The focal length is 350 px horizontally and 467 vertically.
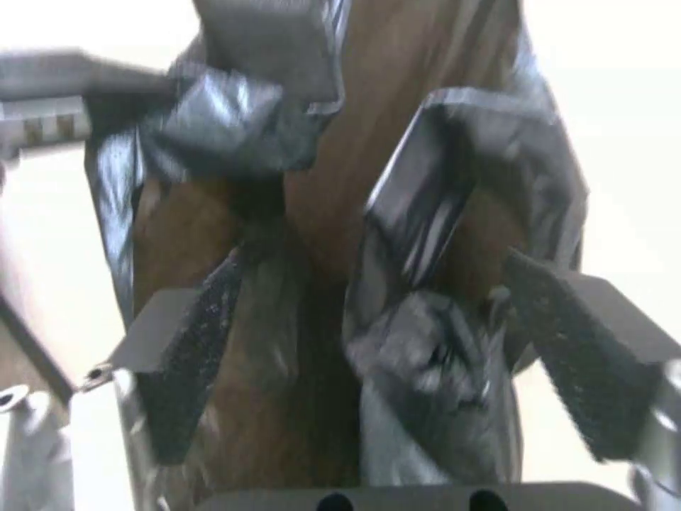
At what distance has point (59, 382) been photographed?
0.684m

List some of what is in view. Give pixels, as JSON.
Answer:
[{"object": "trash bag", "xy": [425, 213]}]
